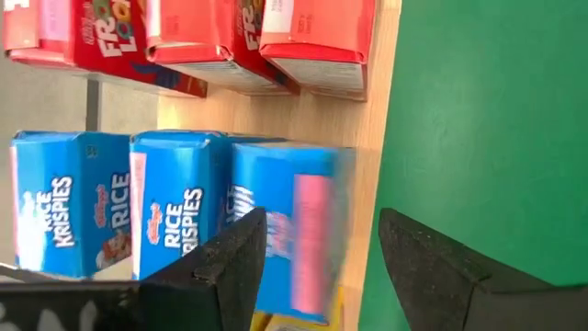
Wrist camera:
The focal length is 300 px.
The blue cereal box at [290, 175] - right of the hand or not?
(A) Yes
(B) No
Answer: (B)
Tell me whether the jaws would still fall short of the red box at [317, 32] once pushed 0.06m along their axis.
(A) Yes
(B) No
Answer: (B)
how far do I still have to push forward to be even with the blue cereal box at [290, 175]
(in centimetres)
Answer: 1.1cm
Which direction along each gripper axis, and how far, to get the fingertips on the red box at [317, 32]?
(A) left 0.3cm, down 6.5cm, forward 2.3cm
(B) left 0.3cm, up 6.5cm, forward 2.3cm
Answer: (B)
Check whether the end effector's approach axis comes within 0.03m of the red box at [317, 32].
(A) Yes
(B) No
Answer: (B)
